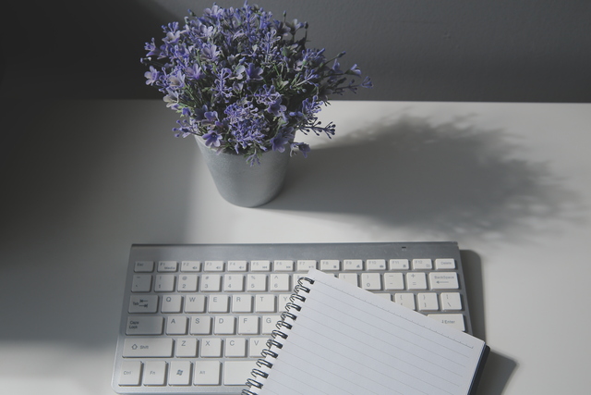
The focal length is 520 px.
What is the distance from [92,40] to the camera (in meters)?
0.90

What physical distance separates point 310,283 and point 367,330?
0.08 metres

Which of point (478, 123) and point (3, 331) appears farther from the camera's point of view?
point (478, 123)

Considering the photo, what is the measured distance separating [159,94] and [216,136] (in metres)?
0.48

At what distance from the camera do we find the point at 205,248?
2.14 ft

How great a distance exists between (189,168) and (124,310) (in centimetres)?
23

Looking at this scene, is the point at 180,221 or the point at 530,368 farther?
the point at 180,221

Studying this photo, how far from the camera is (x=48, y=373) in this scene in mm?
585

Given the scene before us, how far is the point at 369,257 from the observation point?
0.65 metres

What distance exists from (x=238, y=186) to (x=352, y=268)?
0.17m

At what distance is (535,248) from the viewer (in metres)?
0.68

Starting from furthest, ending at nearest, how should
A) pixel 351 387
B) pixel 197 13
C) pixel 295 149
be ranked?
1. pixel 197 13
2. pixel 295 149
3. pixel 351 387

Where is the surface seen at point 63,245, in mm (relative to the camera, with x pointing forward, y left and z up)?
(677, 301, -62)

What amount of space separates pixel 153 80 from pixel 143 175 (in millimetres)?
227

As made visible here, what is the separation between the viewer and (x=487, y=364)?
591mm

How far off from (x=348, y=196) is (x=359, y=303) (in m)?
0.17

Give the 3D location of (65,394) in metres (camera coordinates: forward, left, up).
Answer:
(0.57, 0.25, -0.22)

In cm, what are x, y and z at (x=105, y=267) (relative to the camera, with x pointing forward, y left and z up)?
(66, 24, -9)

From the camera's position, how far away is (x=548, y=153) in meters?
0.76

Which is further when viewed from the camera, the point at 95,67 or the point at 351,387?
the point at 95,67

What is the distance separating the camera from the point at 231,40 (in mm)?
560

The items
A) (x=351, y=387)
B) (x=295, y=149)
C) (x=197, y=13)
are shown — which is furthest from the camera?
(x=197, y=13)

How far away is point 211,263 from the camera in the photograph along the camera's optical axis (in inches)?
25.2
